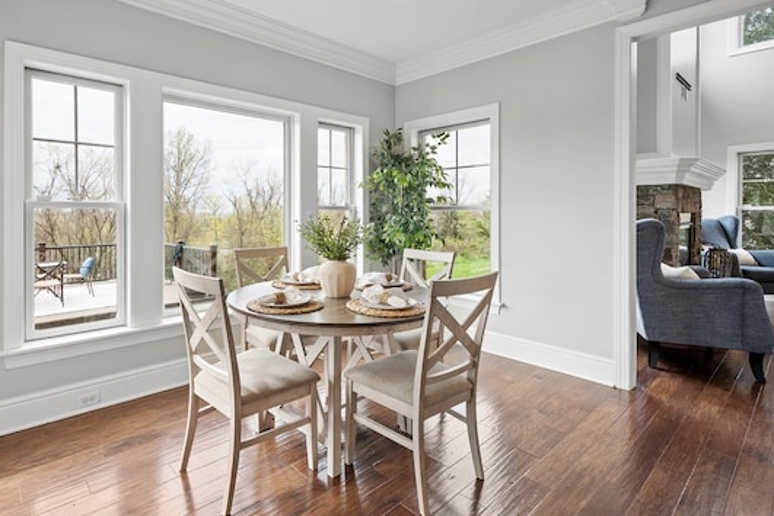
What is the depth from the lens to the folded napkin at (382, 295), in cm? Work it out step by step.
Edges: (360, 293), (410, 304)
Actual span parallel to the image plane ≈ 23.8 cm
Apparent span = sqrt((410 - 360)^2 + (304 - 293)^2) = 51 px
Focal length ≈ 430 px
Distance from the camera = focal length * actual span / apparent span = 430 * 23.8 / 51 = 200.7 cm
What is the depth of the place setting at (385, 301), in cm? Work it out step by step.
Edges: (346, 302), (425, 311)
Actual span parallel to the image plane ≈ 36.1 cm
Apparent span = sqrt((425 - 346)^2 + (311 - 302)^2) = 80 px
Distance from the camera = focal length * actual span / apparent span = 430 * 36.1 / 80 = 194.0 cm
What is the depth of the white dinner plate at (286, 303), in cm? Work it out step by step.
Edges: (256, 299), (309, 302)
Actual span parallel to the image plane ≈ 25.3 cm
Apparent span = sqrt((309 - 256)^2 + (302 - 299)^2) = 53 px
Distance from the camera = focal length * actual span / apparent span = 430 * 25.3 / 53 = 205.3 cm
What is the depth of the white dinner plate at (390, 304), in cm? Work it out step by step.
Edges: (360, 301), (415, 301)
Actual span parallel to the image plane ≈ 25.3 cm
Apparent span = 415 - 360 = 55 px
Distance from the camera = focal length * actual span / apparent span = 430 * 25.3 / 55 = 197.8 cm
